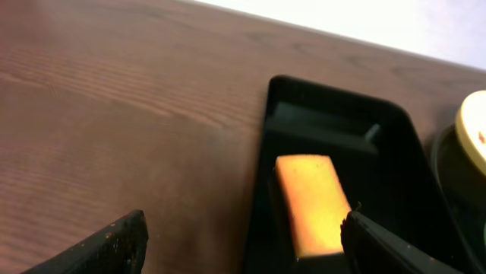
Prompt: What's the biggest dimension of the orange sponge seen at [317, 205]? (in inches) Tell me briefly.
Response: Maybe 3.7 inches.

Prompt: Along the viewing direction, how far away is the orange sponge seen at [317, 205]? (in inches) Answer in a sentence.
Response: It's about 8.6 inches away.

